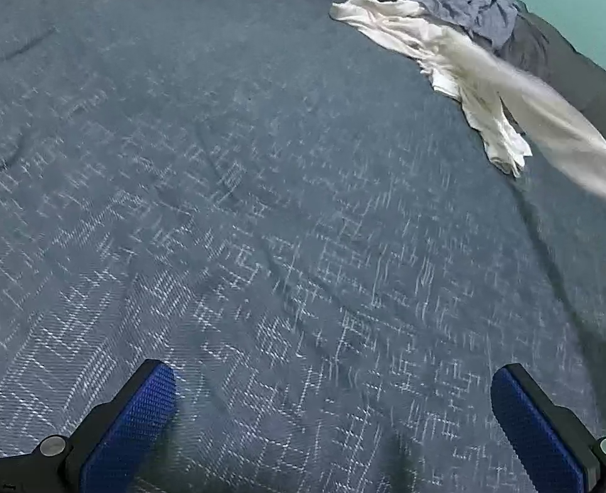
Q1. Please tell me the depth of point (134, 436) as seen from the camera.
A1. 9cm

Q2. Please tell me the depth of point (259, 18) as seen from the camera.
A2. 42cm

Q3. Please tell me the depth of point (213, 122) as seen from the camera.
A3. 26cm

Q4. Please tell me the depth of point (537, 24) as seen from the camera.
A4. 59cm

